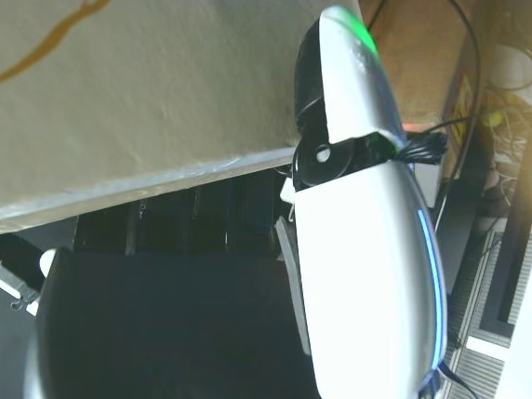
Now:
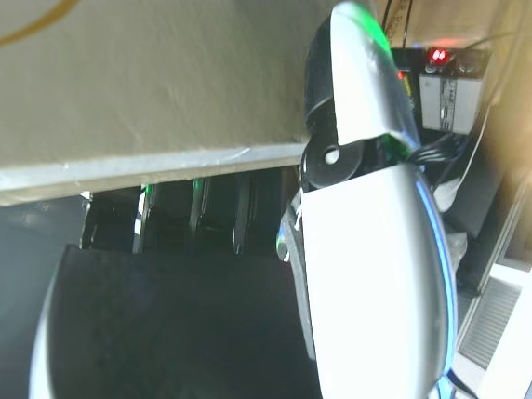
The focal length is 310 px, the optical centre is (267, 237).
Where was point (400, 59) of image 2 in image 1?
hidden
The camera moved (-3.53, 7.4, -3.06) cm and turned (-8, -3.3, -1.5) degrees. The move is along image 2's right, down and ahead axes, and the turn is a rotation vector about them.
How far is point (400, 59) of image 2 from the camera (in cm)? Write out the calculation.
Same point in image 1: hidden, so can't triangulate
Depth ≈ 54.0 cm
